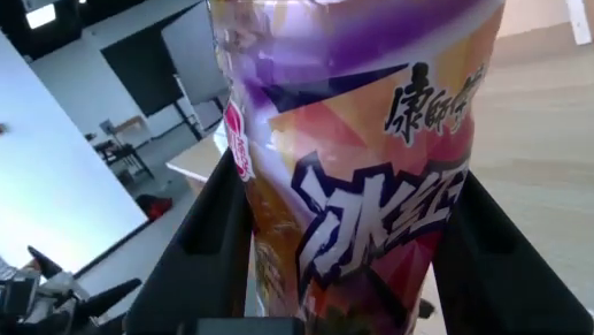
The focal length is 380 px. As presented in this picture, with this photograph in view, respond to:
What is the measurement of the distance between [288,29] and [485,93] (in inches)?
20.48

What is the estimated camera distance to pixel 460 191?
8.7 cm

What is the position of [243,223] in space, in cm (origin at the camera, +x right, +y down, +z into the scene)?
(-1.3, 1.4, 9.2)

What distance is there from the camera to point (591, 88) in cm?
38.9

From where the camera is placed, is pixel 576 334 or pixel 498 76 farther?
pixel 498 76

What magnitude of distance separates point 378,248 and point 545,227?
258mm

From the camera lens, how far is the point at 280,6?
6.1 centimetres

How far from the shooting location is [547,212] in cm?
28.6

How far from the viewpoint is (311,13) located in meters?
0.059

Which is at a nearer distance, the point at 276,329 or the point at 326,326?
the point at 276,329

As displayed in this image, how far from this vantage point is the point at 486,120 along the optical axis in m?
0.444

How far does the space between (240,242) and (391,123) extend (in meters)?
0.045

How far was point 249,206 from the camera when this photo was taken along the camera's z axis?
0.308 ft

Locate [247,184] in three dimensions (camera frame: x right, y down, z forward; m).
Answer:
(-0.011, 0.004, 0.087)

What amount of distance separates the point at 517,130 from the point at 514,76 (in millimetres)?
153

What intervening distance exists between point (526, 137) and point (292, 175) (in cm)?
38.3

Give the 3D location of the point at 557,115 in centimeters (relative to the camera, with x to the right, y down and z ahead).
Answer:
(27.2, -5.4, 37.9)

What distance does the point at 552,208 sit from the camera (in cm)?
28.5

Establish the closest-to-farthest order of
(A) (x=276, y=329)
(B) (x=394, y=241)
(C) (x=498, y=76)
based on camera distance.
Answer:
(A) (x=276, y=329) < (B) (x=394, y=241) < (C) (x=498, y=76)

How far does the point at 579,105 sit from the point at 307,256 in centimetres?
41.8

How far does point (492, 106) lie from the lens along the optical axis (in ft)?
1.523

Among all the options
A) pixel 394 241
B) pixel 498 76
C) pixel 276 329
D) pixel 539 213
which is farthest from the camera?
pixel 498 76
